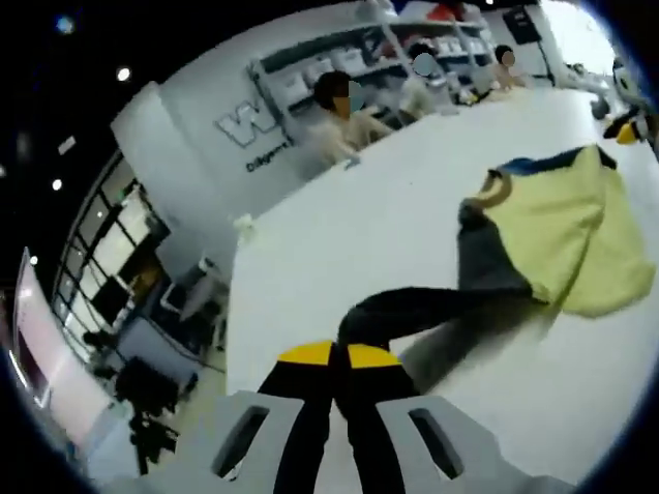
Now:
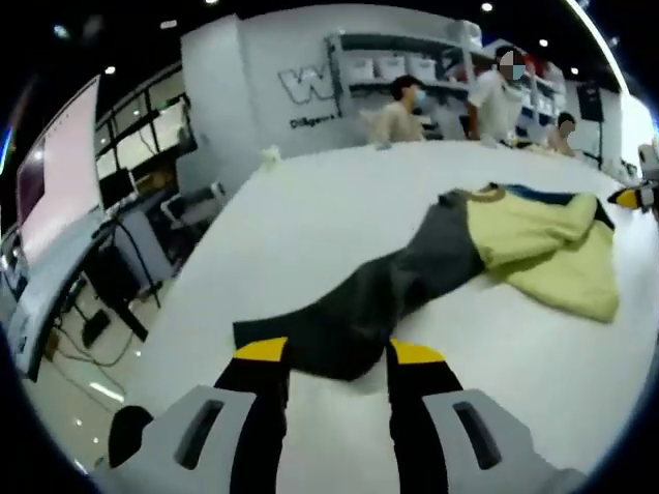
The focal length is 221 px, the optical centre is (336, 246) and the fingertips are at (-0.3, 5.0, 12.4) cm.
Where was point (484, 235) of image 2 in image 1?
[526, 259]
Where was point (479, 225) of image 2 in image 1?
[512, 246]
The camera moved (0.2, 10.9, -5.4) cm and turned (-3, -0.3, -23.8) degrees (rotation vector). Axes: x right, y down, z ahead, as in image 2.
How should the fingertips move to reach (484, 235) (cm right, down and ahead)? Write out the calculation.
In image 1: (526, 259)
Lens distortion: too large to triangulate
Estimated depth ≈ 24.3 cm
Right of the camera ≈ 19.5 cm
Down from the camera ≈ -1.5 cm
Offset = (right, down, depth) - fingertips = (19.5, -1.5, 24.3) - (-0.3, 5.0, 12.4) = (19.8, -6.5, 11.9) cm
Between the fingers? no
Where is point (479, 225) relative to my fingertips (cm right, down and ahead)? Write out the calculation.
In image 1: (512, 246)
Lens distortion: too large to triangulate
Estimated depth ≈ 26.4 cm
Right of the camera ≈ 20.2 cm
Down from the camera ≈ -3.0 cm
Offset = (right, down, depth) - fingertips = (20.2, -3.0, 26.4) - (-0.3, 5.0, 12.4) = (20.5, -8.0, 14.0) cm
Between the fingers? no
